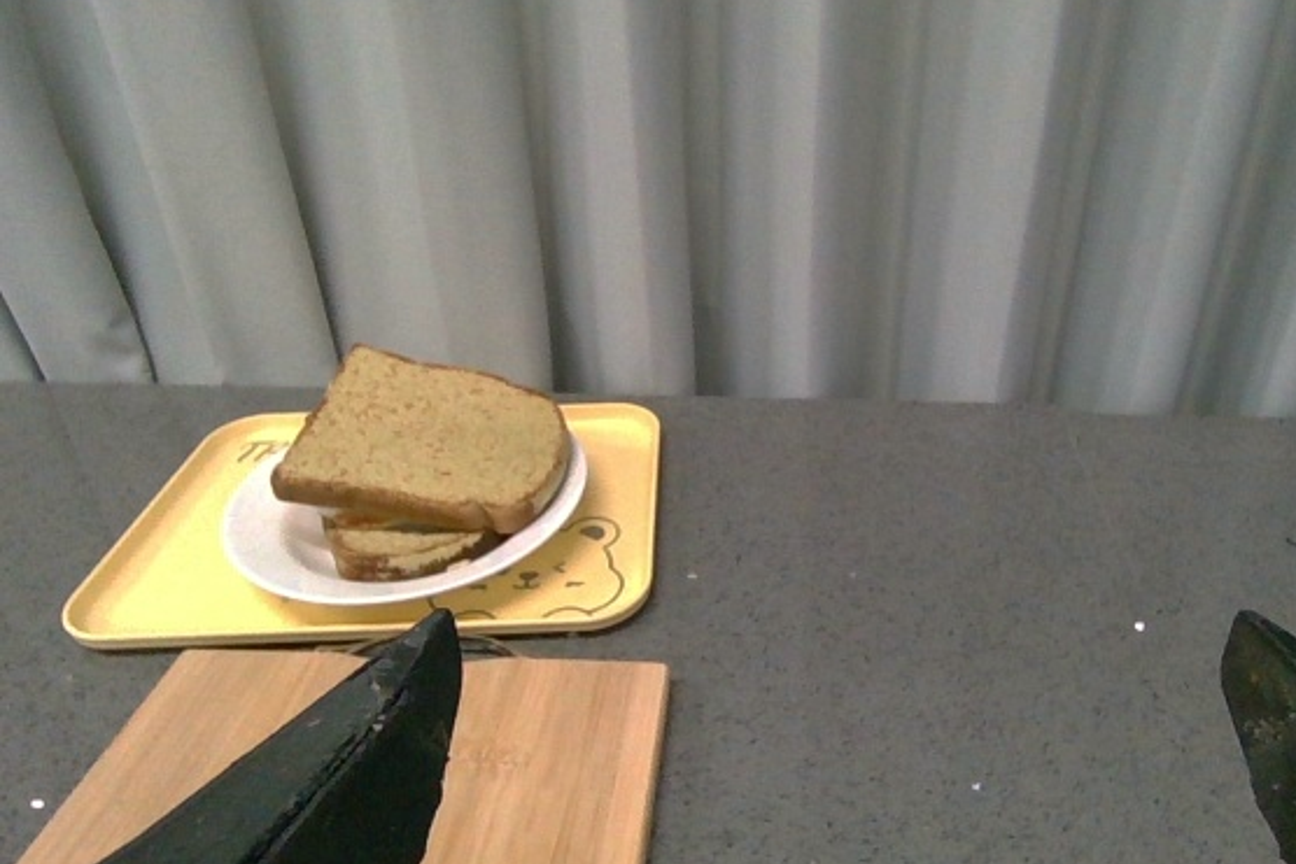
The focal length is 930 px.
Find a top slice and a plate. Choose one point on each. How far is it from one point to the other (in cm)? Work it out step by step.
Top slice: pixel (423, 441), depth ~ 50.8 cm
Plate: pixel (271, 539), depth ~ 51.3 cm
Gap across the image ~ 10.3 cm
Depth gap = 51.3 - 50.8 = 0.5 cm
Distance = sqrt(gap across the image**2 + depth gap**2) = sqrt(10.3**2 + 0.5**2) = 10.3 cm
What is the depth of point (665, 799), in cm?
39.9
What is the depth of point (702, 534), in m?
0.56
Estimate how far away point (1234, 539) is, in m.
0.56
